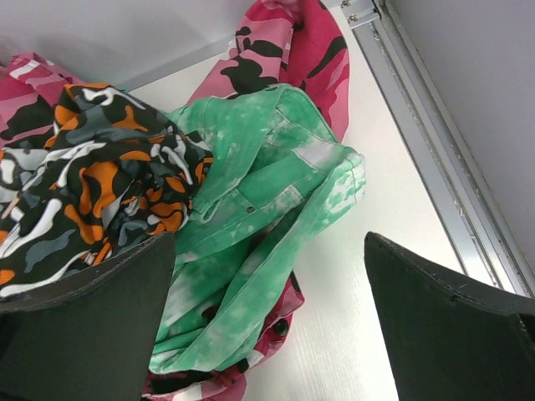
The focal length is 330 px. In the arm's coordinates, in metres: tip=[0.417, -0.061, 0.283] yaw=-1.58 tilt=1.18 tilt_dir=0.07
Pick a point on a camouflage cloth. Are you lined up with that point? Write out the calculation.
Camouflage cloth: at (112, 181)
Spot straight below the gripper: (314, 274)
Error right in the image ≈ -0.149 m
Error up in the image ≈ 0.066 m
Image right, in the arm's axes = (cos(yaw), sin(yaw)) = (cos(-1.58), sin(-1.58)) = (-0.009, -1.000)
Image up, in the arm's axes = (-sin(yaw), cos(yaw)) = (1.000, -0.009)
Move = error right * image right + error up * image up = -0.149 * (-0.009, -1.000) + 0.066 * (1.000, -0.009) = (0.067, 0.148) m
Target = tip + move = (0.417, -0.061) + (0.067, 0.148) = (0.484, 0.087) m
Length of the move = sqrt(0.067^2 + 0.148^2) = 0.162 m
Lined up (within 0.02 m)? 0.162 >= 0.02, so no
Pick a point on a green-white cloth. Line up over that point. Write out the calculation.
Green-white cloth: at (281, 175)
Spot straight below the gripper: (314, 274)
Error right in the image ≈ -0.023 m
Error up in the image ≈ 0.093 m
Image right, in the arm's axes = (cos(yaw), sin(yaw)) = (cos(-1.58), sin(-1.58)) = (-0.009, -1.000)
Image up, in the arm's axes = (-sin(yaw), cos(yaw)) = (1.000, -0.009)
Move = error right * image right + error up * image up = -0.023 * (-0.009, -1.000) + 0.093 * (1.000, -0.009) = (0.093, 0.022) m
Target = tip + move = (0.417, -0.061) + (0.093, 0.022) = (0.510, -0.039) m
Length of the move = sqrt(0.093^2 + 0.022^2) = 0.096 m
Already lined up (within 0.02 m)? 0.096 >= 0.02, so no
